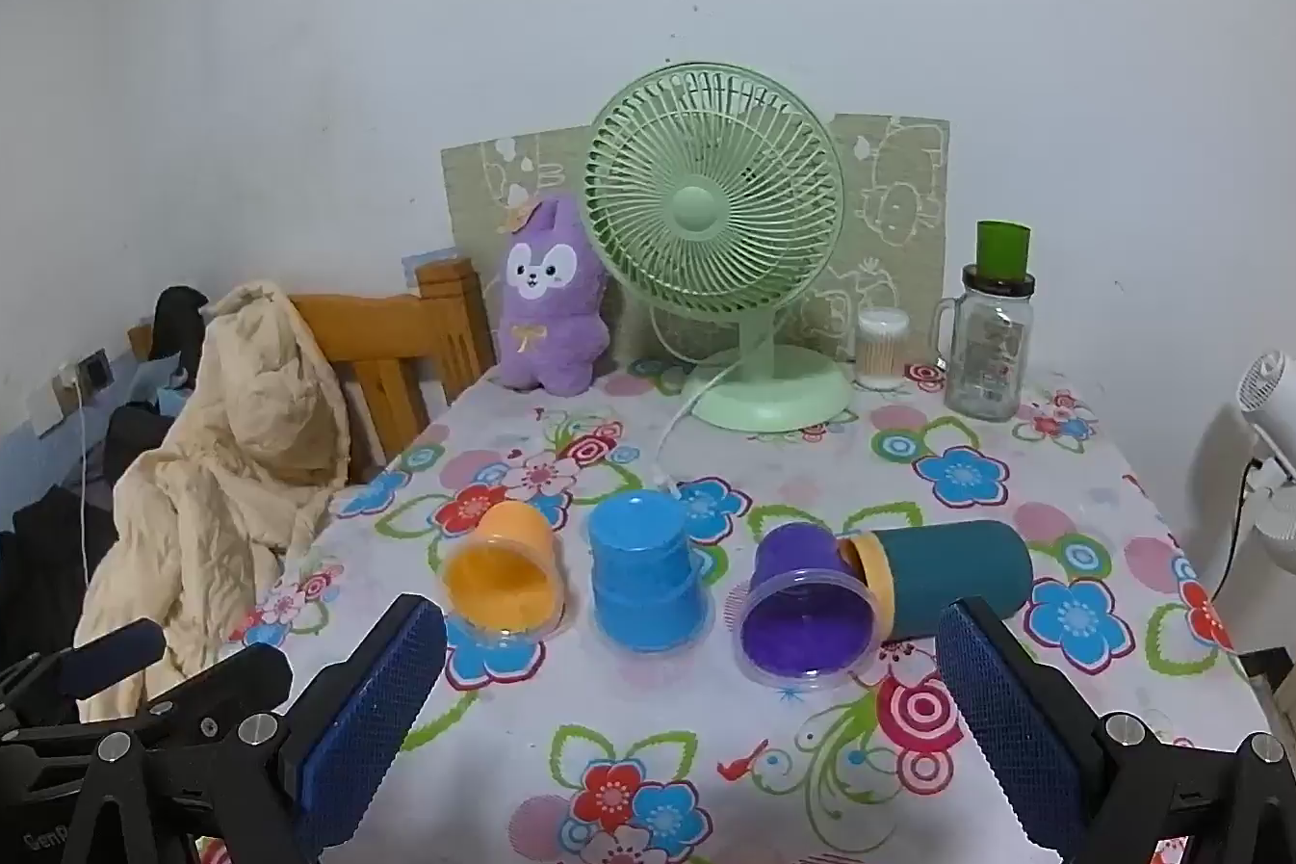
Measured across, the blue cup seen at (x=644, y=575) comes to 62 mm.
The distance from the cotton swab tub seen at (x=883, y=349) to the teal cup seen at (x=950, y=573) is 330 mm.
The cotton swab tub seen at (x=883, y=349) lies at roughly 579 mm from the camera.
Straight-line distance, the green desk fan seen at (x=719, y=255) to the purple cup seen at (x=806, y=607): 263 mm.
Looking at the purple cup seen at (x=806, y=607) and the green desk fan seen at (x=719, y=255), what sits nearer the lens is the purple cup.
